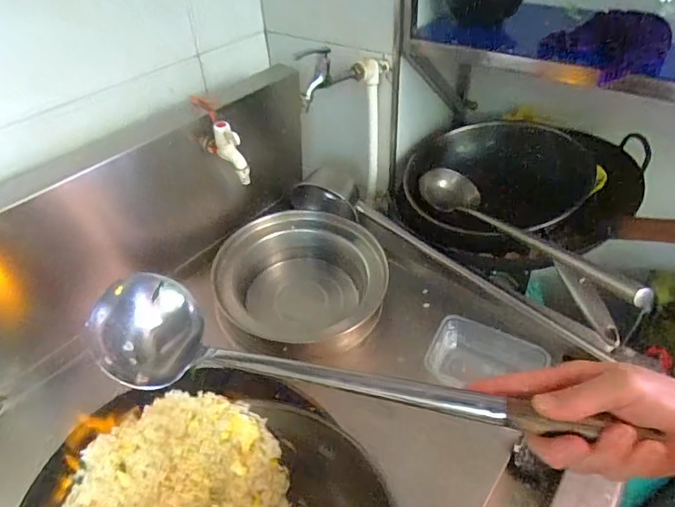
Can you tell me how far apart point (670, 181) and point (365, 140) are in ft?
1.769

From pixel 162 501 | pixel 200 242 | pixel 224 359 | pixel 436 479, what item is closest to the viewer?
pixel 224 359

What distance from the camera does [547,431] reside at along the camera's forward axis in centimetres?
31.6

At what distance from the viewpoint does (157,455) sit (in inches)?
18.83

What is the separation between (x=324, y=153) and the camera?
2.797ft

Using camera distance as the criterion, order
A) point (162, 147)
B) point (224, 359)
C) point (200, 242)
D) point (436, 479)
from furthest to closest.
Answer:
point (200, 242) → point (162, 147) → point (436, 479) → point (224, 359)

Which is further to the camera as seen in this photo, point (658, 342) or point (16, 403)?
point (658, 342)

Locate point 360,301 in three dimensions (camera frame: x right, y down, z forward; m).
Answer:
(0.043, 0.088, 0.836)

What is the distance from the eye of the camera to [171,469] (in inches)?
19.51

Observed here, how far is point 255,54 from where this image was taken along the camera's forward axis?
0.949 metres

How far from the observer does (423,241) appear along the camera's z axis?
827mm

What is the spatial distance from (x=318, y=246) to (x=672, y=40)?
2.142ft

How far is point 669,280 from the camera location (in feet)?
2.786

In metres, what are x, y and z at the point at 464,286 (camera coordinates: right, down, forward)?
(0.223, 0.059, 0.794)

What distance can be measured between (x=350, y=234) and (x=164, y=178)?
368 mm

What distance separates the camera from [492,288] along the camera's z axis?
30.26 inches

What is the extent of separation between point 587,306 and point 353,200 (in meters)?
0.445

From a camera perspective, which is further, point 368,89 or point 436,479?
point 368,89

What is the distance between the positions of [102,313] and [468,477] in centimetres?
50.7

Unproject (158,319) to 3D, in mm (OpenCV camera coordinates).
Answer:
(-161, 59, 407)

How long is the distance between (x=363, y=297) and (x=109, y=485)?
0.500 metres

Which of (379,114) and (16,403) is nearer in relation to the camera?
(16,403)

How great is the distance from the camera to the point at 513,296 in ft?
2.476
